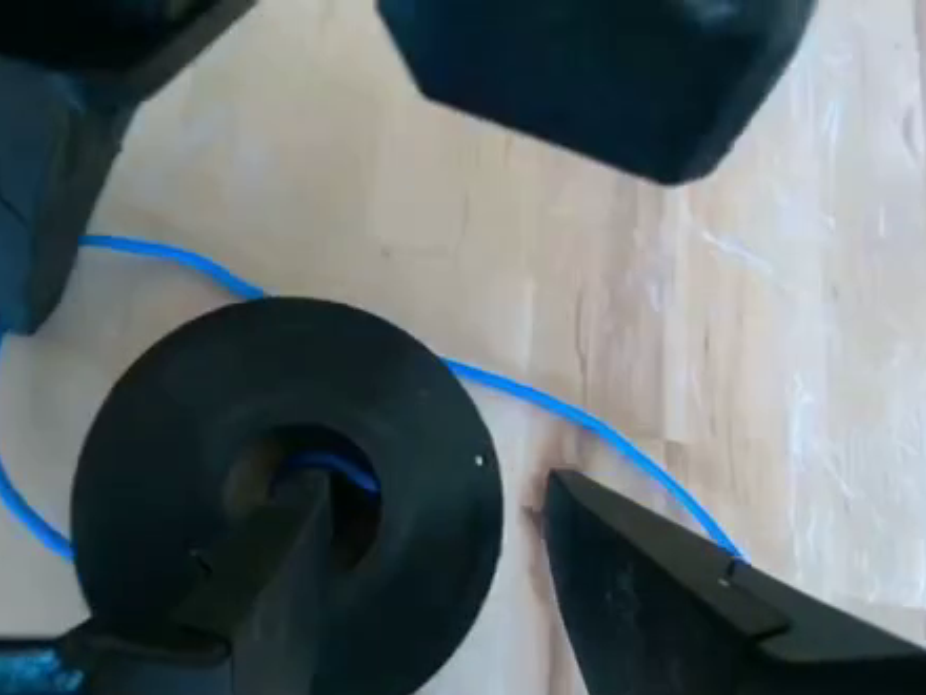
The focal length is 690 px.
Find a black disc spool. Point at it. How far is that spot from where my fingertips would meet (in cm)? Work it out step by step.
Where the fingertips would meet: pixel (444, 497), depth: about 10.9 cm
Black disc spool: pixel (285, 378), depth: about 10.9 cm
Forward = object depth - fingertip depth = 10.9 - 10.9 = 0.0 cm
Right of the fingertips: about -2.5 cm
Down from the fingertips: about -1.9 cm
Distance = sqrt(forward^2 + right^2 + down^2) = sqrt(0.0^2 + (-2.5)^2 + (-1.9)^2) = 3.1 cm
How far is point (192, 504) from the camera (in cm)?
10.5
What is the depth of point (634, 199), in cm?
17.1
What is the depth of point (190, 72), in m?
0.145
